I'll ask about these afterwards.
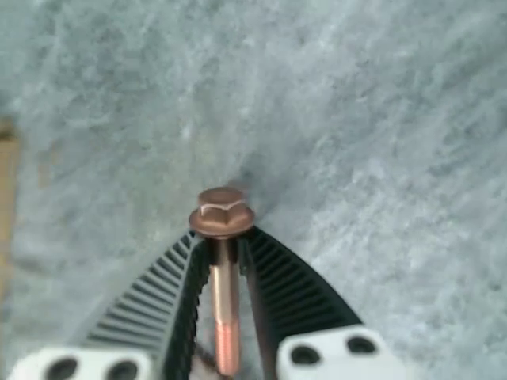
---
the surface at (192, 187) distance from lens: 116 mm
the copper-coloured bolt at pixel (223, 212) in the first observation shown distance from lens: 111 mm
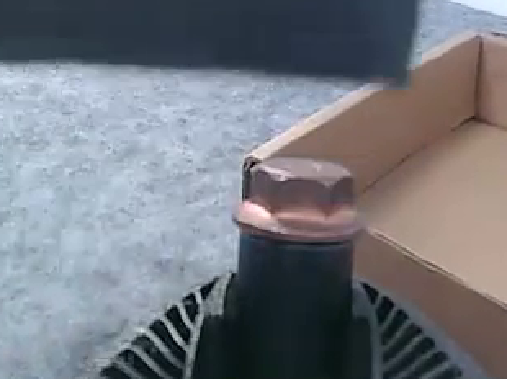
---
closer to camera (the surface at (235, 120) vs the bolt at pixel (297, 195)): the bolt at pixel (297, 195)
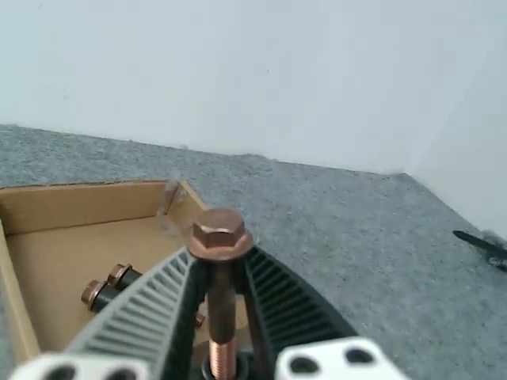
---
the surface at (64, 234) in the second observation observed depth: 275 mm
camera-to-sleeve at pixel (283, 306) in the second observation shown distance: 115 mm
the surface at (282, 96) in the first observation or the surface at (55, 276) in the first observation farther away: the surface at (55, 276) in the first observation
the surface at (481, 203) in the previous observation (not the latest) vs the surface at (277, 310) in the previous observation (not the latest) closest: the surface at (277, 310) in the previous observation (not the latest)
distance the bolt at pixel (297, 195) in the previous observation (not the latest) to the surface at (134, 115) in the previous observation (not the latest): 242 mm
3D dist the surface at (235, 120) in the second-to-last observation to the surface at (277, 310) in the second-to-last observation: 242 mm
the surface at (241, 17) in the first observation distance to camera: 98 mm
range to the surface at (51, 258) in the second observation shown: 266 mm
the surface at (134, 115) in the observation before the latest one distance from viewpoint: 345 mm
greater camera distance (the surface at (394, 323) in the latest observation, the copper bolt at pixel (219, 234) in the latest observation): the surface at (394, 323) in the latest observation
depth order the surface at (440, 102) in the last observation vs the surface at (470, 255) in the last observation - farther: the surface at (440, 102) in the last observation
